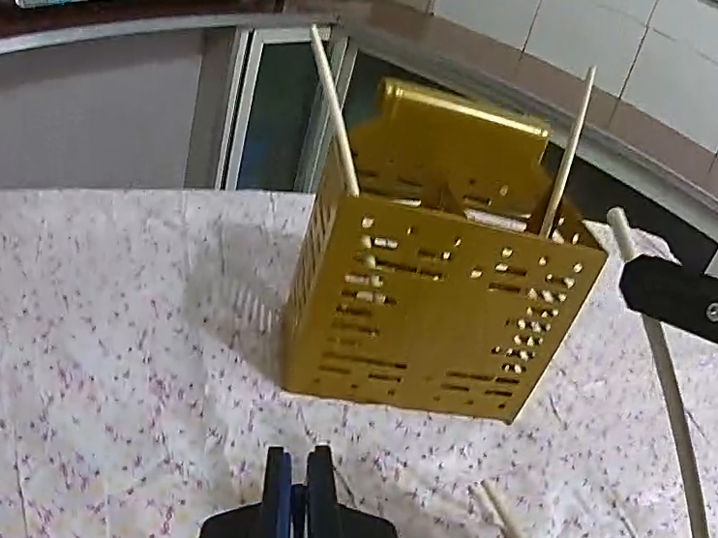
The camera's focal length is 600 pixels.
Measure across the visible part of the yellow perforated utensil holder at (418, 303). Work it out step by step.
Real size ~ 18.3 cm
Opposite edges: (410, 408), (493, 110)
Size in pixels = sqrt((493 - 410)**2 + (408 - 110)**2) = 309 px
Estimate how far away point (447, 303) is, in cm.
30.7
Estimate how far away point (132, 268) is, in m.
0.391
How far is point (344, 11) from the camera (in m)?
1.375
